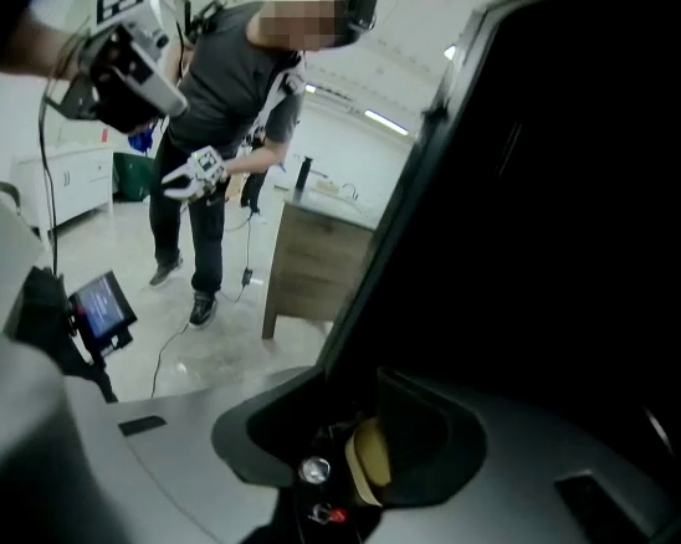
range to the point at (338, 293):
95.3 cm
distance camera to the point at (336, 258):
83.6 cm
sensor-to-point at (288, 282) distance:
86.3 cm
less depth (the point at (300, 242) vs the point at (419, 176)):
the point at (419, 176)
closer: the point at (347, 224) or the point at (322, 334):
the point at (347, 224)
